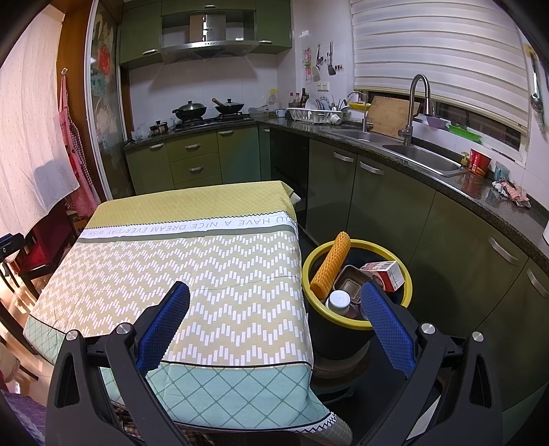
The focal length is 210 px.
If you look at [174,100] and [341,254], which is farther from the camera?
[174,100]

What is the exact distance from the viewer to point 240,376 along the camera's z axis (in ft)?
0.66

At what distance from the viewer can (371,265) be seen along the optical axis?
17.13 inches

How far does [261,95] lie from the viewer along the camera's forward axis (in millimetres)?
2174

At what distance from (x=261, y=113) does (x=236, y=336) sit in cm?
243.1

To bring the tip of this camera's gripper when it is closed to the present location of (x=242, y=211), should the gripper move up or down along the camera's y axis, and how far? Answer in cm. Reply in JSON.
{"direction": "up", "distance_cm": 7.2}

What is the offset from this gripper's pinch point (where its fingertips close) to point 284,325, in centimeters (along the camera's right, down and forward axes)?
(1.5, 9.5, 13.3)

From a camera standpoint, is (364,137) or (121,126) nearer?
(364,137)

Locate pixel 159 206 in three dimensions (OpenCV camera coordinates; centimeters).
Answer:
(-32.1, -5.6, 54.4)

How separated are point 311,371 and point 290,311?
0.09m

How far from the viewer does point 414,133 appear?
3.252 feet

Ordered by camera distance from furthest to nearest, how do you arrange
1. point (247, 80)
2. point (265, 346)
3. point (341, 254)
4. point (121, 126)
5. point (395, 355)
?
point (247, 80)
point (121, 126)
point (341, 254)
point (265, 346)
point (395, 355)

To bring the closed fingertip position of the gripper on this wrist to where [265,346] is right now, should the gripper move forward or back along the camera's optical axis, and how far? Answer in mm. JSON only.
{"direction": "forward", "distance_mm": 108}

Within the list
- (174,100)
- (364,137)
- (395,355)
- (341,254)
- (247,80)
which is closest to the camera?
(395,355)

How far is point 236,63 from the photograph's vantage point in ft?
6.06

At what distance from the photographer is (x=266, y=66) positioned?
198.6 cm

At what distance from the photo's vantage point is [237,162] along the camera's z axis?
195.2 centimetres

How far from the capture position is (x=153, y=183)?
67.83 inches

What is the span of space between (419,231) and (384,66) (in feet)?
4.12

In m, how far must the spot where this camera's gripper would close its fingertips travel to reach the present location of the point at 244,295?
0.20

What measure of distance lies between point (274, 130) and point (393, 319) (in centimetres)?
167.7

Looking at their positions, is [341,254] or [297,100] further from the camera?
[297,100]

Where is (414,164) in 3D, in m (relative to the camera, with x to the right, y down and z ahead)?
(0.527, -0.230, 0.634)

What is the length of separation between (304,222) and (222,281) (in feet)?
4.00

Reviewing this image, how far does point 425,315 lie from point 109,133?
2233 millimetres

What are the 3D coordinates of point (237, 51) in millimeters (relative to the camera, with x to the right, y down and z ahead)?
(-355, -1808, 1618)

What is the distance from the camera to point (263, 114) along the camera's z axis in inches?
86.31
